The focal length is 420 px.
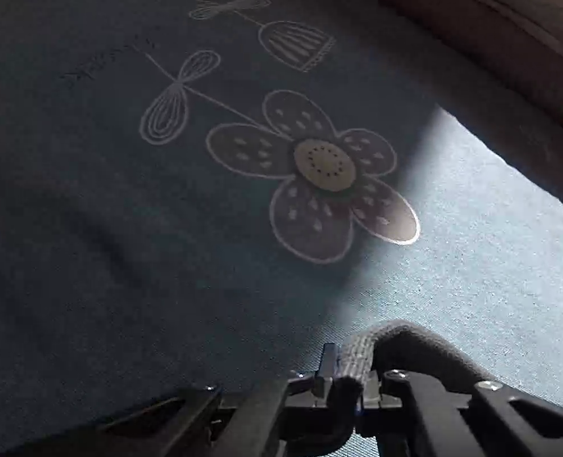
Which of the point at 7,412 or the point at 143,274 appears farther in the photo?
the point at 143,274

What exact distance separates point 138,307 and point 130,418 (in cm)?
14.1

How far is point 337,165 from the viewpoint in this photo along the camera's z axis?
0.327 metres

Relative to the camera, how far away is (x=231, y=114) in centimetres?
32.7

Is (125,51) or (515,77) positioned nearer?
(125,51)

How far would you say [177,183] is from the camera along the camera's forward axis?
0.885ft

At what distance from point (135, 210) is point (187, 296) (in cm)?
6.5

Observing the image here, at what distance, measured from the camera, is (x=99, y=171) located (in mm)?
257

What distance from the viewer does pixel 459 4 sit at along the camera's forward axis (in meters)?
0.567

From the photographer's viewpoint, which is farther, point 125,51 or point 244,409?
point 125,51

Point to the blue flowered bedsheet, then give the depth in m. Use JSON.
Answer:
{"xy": [123, 211], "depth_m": 0.245}

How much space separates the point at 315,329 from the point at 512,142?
15.30 inches

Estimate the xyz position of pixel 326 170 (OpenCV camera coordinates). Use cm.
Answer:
(3.3, -4.4, 31.9)

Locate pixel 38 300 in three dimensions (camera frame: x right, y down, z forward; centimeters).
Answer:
(-13.0, 3.5, 19.6)

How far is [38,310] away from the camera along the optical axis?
0.634ft

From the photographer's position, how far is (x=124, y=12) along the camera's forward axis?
1.256 ft

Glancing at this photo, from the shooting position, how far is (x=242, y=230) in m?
0.263

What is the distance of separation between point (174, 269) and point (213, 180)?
0.074 meters
